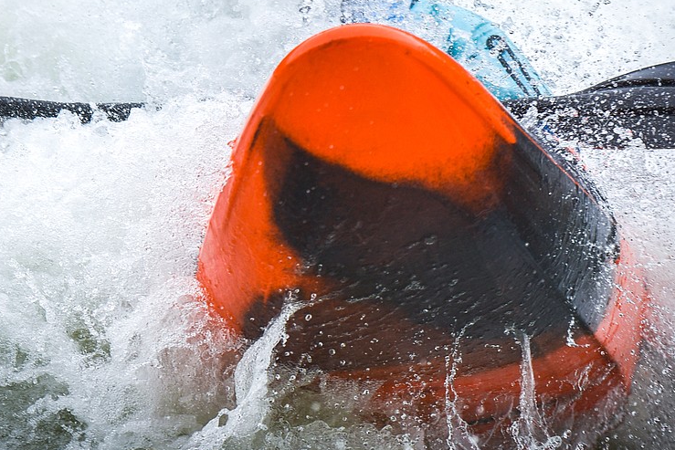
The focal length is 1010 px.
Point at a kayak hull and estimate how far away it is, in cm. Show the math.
Location: (422, 239)
Edges: (248, 120), (627, 386)
Span in the image = √((627 − 248)² + (386 − 120)²) = 463 px
True span ≈ 61.7 cm
Depth = focal length × true span ÷ span in the image = 1010 × 61.7 ÷ 463 = 134.6 cm
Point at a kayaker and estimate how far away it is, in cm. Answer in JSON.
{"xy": [358, 5], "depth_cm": 198.6}
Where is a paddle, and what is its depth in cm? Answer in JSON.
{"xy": [586, 114], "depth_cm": 159.0}
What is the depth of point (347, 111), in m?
1.257
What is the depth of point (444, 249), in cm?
132.0
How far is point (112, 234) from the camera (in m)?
1.596
